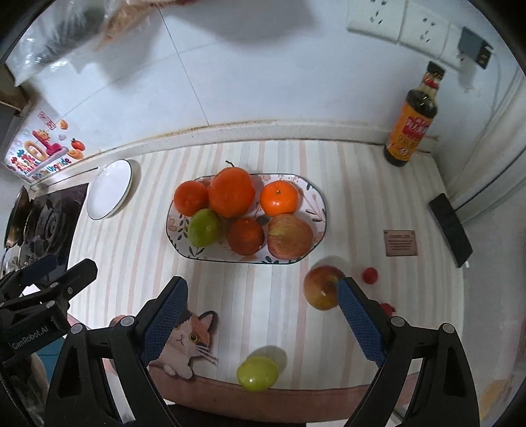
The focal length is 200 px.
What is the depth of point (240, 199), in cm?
29.9
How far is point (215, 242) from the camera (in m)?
0.337
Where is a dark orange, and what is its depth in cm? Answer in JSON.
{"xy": [280, 196], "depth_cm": 30.2}
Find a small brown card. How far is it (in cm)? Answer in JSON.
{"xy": [400, 242], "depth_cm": 30.3}
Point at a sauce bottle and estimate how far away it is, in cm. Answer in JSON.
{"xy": [419, 110], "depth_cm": 22.0}
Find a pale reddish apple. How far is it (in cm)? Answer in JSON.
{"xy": [320, 282], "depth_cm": 25.1}
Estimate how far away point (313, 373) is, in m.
0.248
